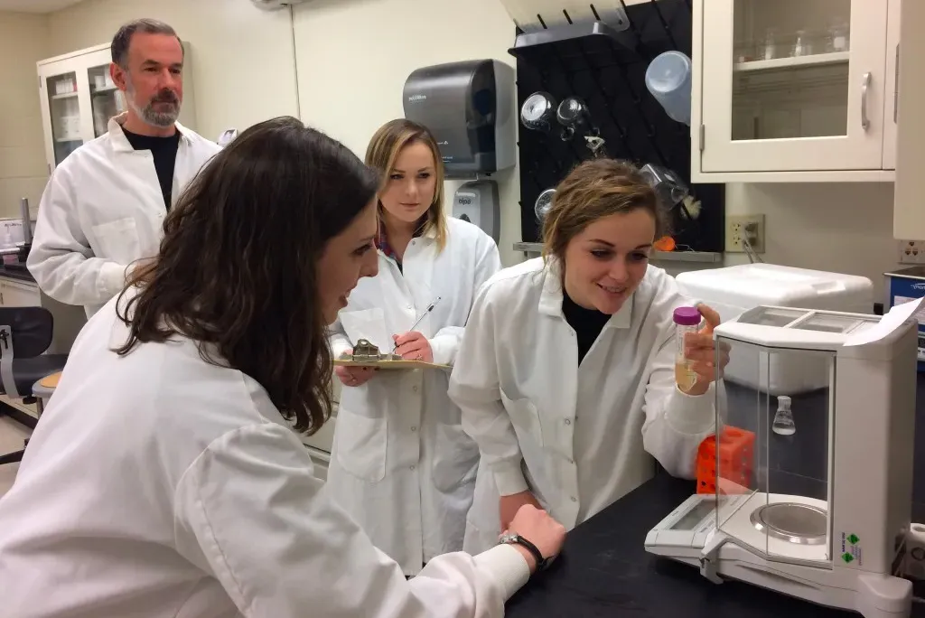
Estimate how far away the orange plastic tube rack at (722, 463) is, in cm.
112.2
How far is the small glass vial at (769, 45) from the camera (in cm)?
175.8
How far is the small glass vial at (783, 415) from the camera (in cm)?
139.3
